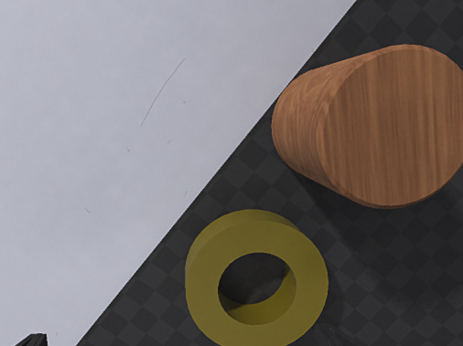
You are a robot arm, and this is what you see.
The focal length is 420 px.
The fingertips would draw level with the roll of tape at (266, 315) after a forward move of 3.3cm.
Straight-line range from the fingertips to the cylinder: 9.0cm.
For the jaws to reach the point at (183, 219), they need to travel 0.1cm to the right, 3.0cm up and 4.5cm forward.
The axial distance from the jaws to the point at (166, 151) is 4.5cm.
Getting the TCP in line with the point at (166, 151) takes 0.6cm to the left and 6.0cm up.
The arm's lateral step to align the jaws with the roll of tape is 3.7cm to the right.
